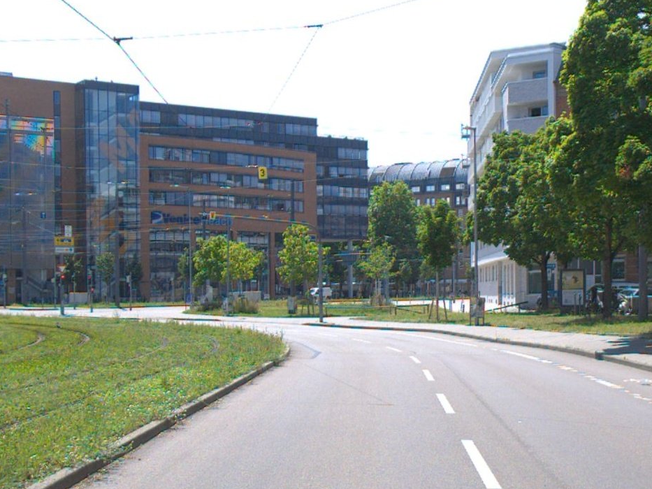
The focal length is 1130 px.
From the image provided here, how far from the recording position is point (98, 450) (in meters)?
10.1

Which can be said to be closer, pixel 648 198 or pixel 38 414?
pixel 38 414

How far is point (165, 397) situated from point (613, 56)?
66.3 ft

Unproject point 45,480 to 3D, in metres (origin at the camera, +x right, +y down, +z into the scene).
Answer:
(-2.16, 1.75, 8.82)

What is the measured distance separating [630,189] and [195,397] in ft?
68.8

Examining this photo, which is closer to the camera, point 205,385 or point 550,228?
point 205,385

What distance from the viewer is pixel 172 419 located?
12.9 m

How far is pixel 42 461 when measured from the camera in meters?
9.44

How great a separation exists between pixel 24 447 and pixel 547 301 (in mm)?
62989

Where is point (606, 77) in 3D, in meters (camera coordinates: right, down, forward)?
(8.84, -5.01, 35.24)

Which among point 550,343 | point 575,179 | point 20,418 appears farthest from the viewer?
point 550,343

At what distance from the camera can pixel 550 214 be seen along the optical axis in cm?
5180

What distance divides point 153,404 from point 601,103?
21665 mm

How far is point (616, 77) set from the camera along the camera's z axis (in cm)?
3625

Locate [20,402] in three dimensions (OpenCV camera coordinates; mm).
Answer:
(-4051, 2014, 15210)

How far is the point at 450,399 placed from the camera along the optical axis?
17374 millimetres

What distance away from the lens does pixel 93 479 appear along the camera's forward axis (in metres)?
9.44

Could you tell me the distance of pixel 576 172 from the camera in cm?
3243

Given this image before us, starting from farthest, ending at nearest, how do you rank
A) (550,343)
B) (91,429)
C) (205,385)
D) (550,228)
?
(550,228) > (550,343) > (205,385) > (91,429)

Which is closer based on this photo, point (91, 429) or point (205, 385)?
point (91, 429)

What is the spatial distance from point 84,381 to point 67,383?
0.34 metres

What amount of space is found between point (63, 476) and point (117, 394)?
6.92 meters

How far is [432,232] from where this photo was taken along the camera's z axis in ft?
193
